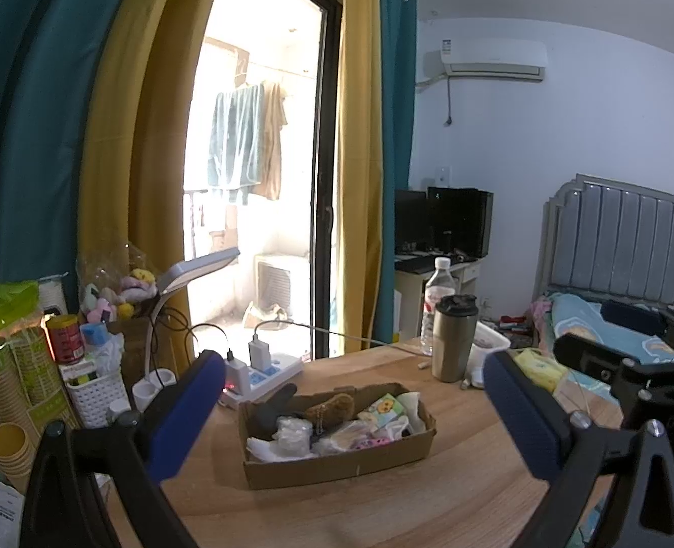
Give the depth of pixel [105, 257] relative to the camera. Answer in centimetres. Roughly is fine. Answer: 47 cm
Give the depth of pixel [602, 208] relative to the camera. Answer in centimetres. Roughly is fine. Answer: 154 cm
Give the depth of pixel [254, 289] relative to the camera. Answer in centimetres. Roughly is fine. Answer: 256 cm
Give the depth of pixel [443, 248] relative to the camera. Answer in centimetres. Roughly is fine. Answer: 196 cm
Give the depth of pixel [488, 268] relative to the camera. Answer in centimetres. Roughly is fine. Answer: 211 cm
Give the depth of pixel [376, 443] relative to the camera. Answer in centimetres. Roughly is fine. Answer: 37 cm
